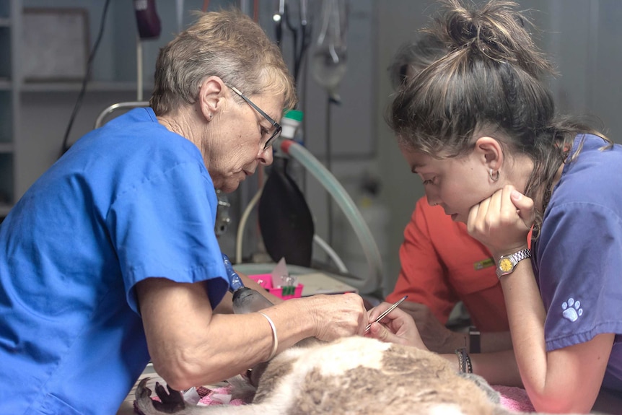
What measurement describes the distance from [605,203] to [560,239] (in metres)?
0.09

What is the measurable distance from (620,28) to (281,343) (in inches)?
52.5

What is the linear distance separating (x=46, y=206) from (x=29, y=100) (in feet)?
8.09

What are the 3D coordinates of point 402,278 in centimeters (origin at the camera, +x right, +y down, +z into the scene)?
(27, 21, 189)

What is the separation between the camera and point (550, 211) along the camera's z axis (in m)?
1.08

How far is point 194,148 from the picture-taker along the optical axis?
107 centimetres

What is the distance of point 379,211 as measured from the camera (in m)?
3.28

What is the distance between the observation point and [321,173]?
191 centimetres

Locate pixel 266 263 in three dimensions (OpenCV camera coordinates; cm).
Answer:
(-16, 20, 227)

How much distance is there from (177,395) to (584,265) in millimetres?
725

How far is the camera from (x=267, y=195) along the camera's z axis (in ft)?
7.21

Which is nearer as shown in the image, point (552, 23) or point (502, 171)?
point (502, 171)

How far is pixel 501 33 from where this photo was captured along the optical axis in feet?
3.92

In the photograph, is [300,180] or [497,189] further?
[300,180]

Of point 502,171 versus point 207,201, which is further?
point 502,171

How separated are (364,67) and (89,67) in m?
1.34

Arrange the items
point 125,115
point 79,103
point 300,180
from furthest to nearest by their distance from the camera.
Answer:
1. point 79,103
2. point 300,180
3. point 125,115

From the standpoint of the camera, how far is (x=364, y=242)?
1896mm

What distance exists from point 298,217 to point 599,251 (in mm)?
1240

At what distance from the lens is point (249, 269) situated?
215cm

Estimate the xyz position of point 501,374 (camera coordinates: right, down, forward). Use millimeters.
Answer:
(399, 352, 1349)

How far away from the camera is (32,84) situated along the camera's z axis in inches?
123

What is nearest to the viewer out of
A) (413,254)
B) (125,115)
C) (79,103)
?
(125,115)
